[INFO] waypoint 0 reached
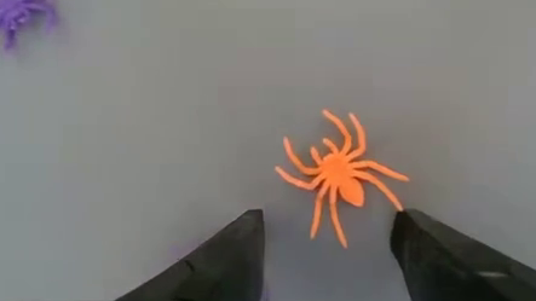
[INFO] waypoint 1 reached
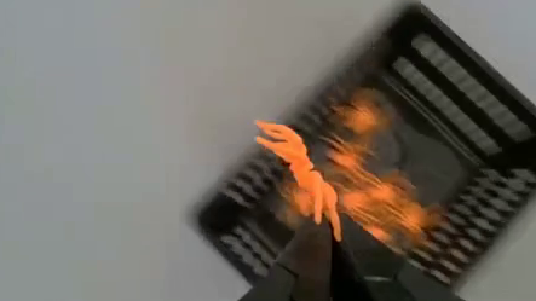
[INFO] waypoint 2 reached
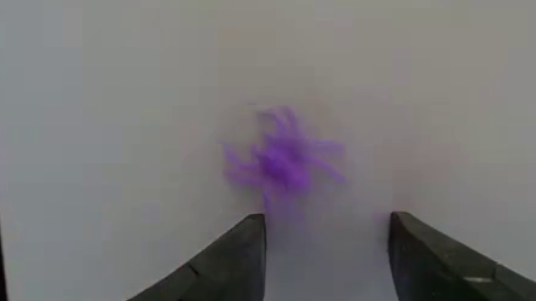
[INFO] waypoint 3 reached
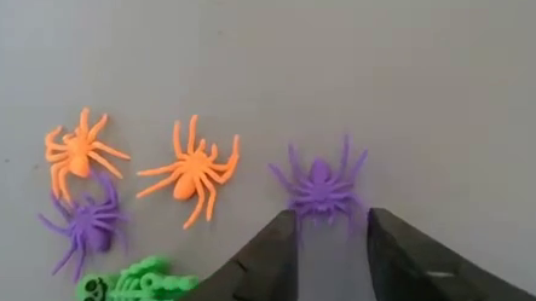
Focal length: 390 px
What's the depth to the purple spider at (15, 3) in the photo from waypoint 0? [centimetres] 12.9 cm
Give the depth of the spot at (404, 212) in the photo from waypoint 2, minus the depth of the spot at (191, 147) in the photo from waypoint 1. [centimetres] -13.8 cm
